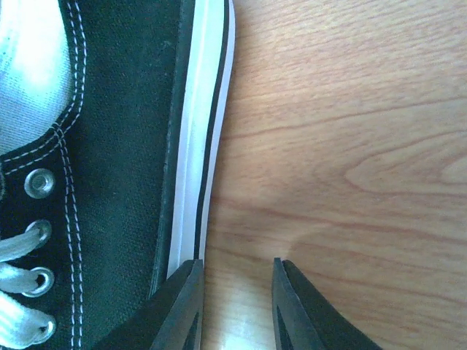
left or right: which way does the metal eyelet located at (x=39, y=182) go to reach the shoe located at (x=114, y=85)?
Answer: Right.
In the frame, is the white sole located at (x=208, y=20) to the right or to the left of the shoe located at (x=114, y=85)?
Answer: Right.
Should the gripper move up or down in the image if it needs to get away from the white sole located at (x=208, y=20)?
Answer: Down.
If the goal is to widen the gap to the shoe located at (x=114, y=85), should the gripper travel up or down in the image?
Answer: Down.
